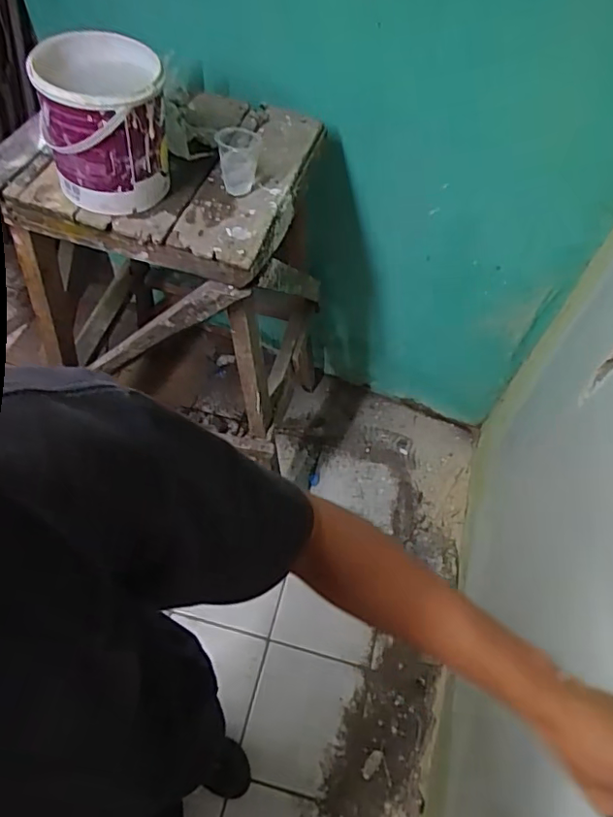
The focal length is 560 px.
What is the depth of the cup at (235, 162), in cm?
95.3
